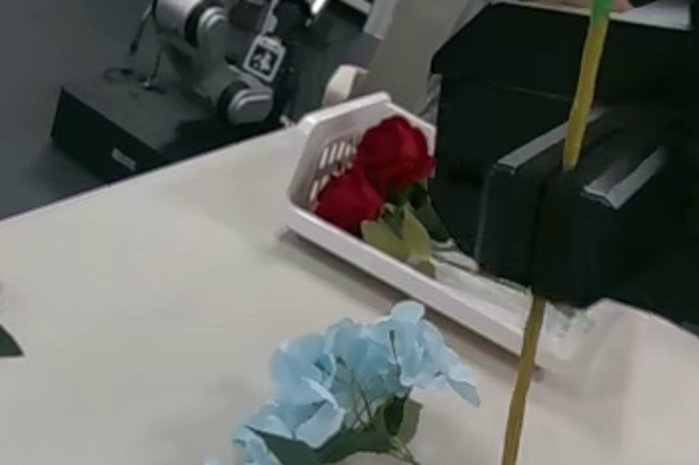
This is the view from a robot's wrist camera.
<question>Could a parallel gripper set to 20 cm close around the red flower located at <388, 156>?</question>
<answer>Yep</answer>
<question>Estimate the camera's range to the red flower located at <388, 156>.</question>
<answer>About 33.6 in</answer>
